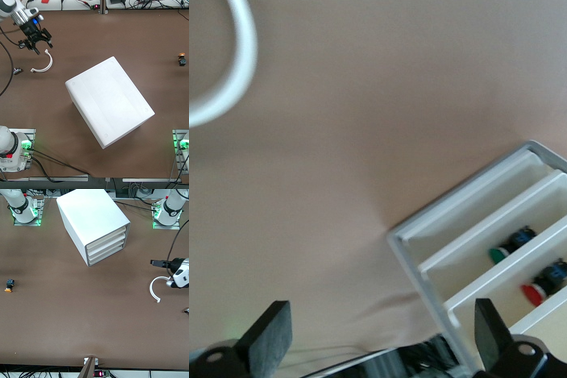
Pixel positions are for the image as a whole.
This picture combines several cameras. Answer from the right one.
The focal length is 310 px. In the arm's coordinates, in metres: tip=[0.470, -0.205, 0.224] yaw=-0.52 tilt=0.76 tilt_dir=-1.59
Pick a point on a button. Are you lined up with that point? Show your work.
Button: at (535, 293)
Spot straight below the gripper: (298, 113)
Error right in the image ≈ 0.243 m
Error up in the image ≈ -0.263 m
Image right, in the arm's axes = (cos(yaw), sin(yaw)) = (cos(-0.52), sin(-0.52)) = (0.868, -0.497)
Image up, in the arm's axes = (-sin(yaw), cos(yaw)) = (0.497, 0.868)
Move = error right × image right + error up × image up = 0.243 × (0.868, -0.497) + (-0.263) × (0.497, 0.868) = (0.080, -0.349) m
New position = tip + move = (0.470, -0.205) + (0.080, -0.349) = (0.550, -0.554) m
Distance to move = √(0.080² + (-0.349)²) = 0.358 m
Lined up (within 0.02 m)? 0.358 ≥ 0.02, so no
